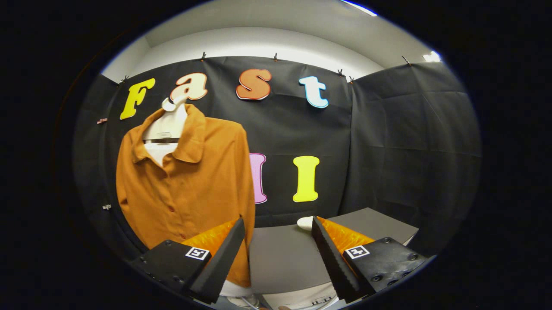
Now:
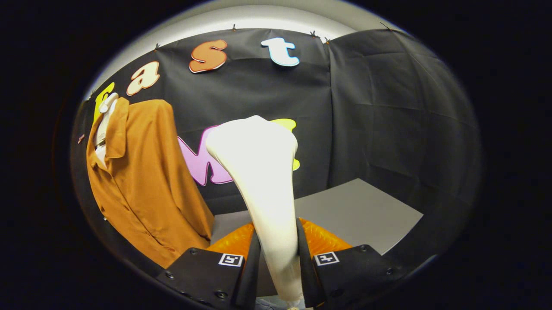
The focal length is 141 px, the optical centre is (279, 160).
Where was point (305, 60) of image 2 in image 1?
[332, 102]
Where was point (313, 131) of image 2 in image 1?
[332, 169]
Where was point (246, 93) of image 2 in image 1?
[282, 128]
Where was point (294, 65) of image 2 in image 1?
[324, 107]
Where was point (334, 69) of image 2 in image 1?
[355, 112]
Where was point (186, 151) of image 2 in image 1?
hidden
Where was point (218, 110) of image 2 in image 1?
[258, 140]
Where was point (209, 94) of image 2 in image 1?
[251, 124]
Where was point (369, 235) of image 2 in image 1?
hidden
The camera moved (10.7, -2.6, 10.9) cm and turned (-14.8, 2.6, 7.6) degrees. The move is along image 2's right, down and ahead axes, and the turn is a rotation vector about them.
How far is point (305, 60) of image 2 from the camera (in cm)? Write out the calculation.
Same point in image 1: (332, 102)
Lens distortion: too large to triangulate
Estimated depth ≈ 62.4 cm
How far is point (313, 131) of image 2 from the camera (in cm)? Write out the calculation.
Same point in image 1: (332, 169)
Lens distortion: too large to triangulate
Estimated depth ≈ 80.0 cm
